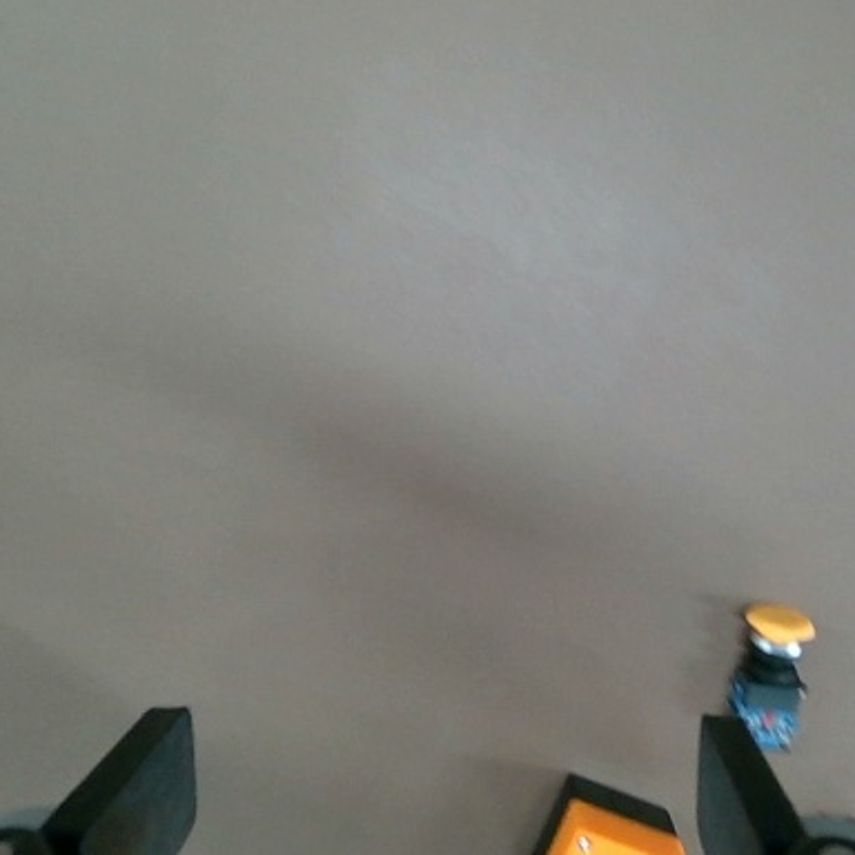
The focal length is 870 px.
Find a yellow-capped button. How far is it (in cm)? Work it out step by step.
Pixel: (780, 624)
Endpoints: (744, 616), (813, 634)
Size in the image = sqrt((813 - 744)^2 + (634 - 616)^2) = 71 px
Actual size: about 4.0 cm
Depth = focal length * actual size / size in the image = 870 * 4.0 / 71 = 49.0 cm
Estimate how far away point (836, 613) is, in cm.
53.1
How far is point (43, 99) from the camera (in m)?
0.479
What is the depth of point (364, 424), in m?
0.508
